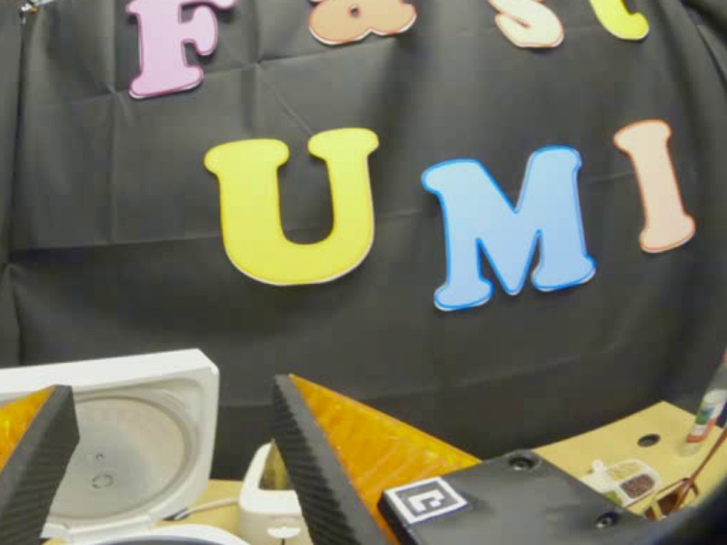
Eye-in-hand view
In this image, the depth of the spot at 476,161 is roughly 86.3 cm.
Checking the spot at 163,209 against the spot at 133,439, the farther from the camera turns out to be the spot at 163,209.
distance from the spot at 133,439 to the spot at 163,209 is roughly 62.8 cm
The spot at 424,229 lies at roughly 86.8 cm from the camera.
